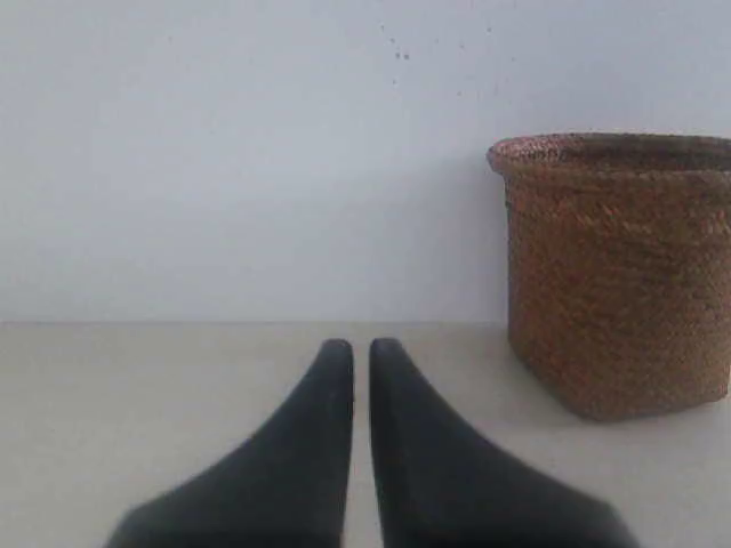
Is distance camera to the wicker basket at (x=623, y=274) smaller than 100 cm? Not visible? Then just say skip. Yes
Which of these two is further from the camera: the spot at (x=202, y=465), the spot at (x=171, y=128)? The spot at (x=171, y=128)
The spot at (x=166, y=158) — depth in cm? 65.2 cm
